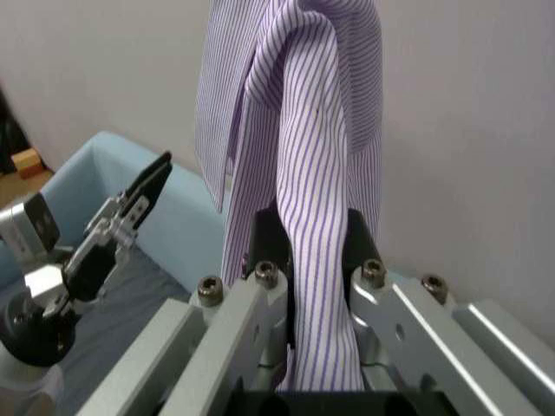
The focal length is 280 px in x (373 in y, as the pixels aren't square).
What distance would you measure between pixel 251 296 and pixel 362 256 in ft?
0.159

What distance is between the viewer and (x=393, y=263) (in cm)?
67.3

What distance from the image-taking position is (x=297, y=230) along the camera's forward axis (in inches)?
4.33

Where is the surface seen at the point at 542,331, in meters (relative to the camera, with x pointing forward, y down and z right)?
(0.512, 0.168, 0.494)

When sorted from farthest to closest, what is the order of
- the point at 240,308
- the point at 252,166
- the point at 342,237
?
the point at 252,166 > the point at 342,237 > the point at 240,308

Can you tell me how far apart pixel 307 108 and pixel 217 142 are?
78mm

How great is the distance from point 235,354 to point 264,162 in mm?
102

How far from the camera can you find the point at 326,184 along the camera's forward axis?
0.114 meters

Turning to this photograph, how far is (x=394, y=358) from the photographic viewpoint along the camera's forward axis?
0.083m

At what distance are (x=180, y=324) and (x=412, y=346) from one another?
0.063m

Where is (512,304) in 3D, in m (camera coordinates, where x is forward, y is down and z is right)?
(0.533, 0.137, 0.457)

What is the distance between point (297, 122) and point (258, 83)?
0.033m

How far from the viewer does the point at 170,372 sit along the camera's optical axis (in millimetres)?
70

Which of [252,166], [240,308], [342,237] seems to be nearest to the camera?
[240,308]

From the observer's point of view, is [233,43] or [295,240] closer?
[295,240]

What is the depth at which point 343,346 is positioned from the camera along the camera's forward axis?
3.71 inches

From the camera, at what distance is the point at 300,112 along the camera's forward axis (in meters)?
0.121

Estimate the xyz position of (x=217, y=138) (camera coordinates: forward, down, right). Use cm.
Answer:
(17.9, -3.4, -3.7)

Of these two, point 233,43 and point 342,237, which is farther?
point 233,43

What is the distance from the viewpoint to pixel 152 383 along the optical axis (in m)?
0.063

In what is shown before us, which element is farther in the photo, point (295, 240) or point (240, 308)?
point (295, 240)

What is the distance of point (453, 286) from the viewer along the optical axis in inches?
23.52
